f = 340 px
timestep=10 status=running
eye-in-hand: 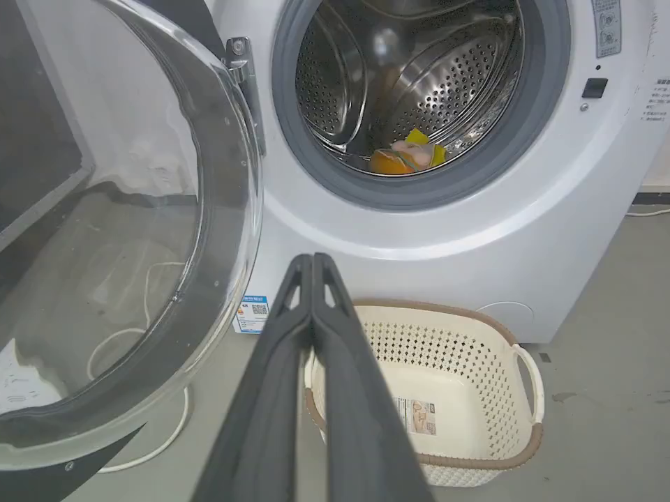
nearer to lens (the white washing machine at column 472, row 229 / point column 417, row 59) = white washing machine at column 472, row 229
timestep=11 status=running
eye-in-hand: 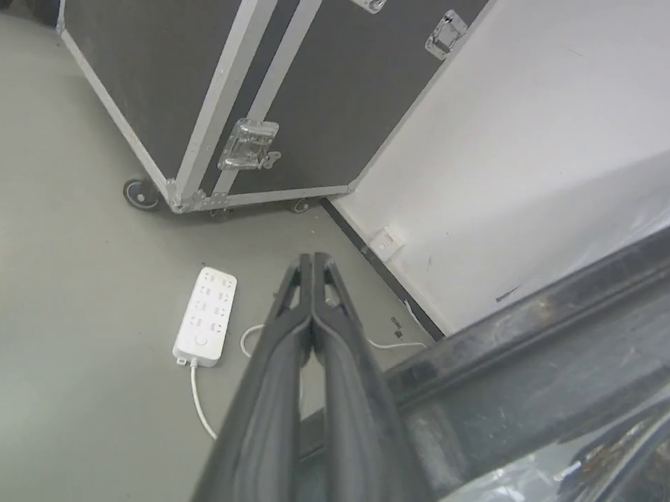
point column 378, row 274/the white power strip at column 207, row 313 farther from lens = point column 378, row 274
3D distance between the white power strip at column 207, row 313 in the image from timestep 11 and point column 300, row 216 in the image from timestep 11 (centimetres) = 64
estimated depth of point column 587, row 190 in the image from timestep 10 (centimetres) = 45
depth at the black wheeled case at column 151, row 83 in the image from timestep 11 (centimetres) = 81
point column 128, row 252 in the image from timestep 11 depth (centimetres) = 81
